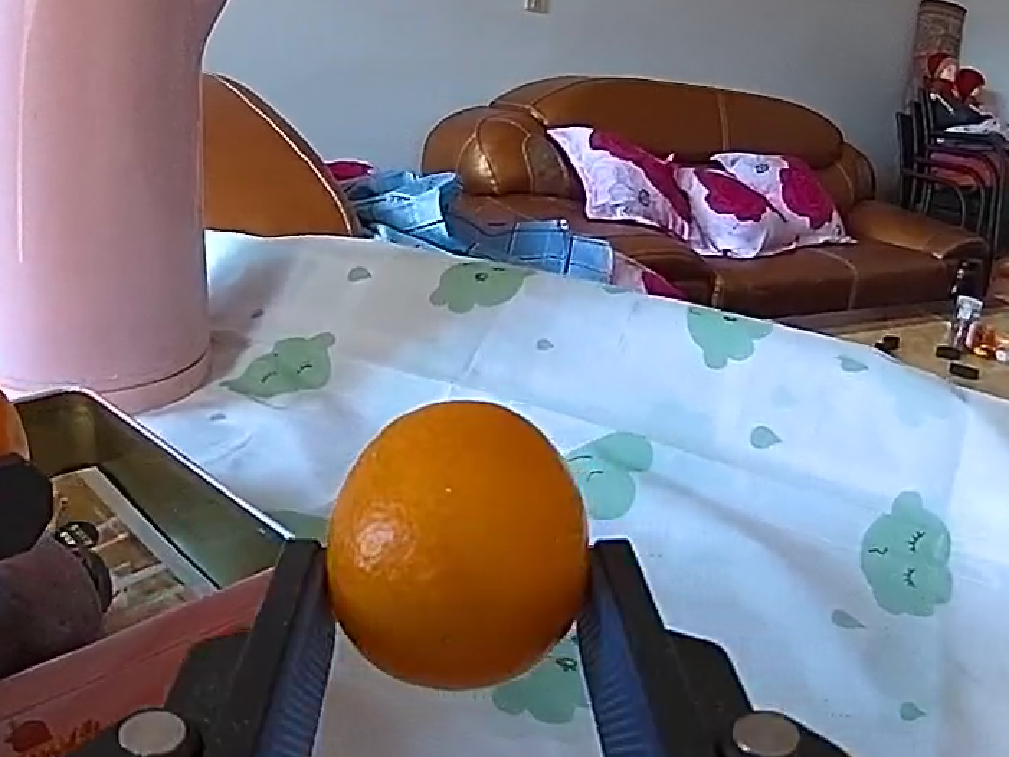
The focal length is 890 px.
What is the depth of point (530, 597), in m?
0.10
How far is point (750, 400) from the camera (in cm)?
39.6
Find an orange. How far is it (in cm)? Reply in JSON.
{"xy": [458, 543], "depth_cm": 10.4}
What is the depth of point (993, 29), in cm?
367.5
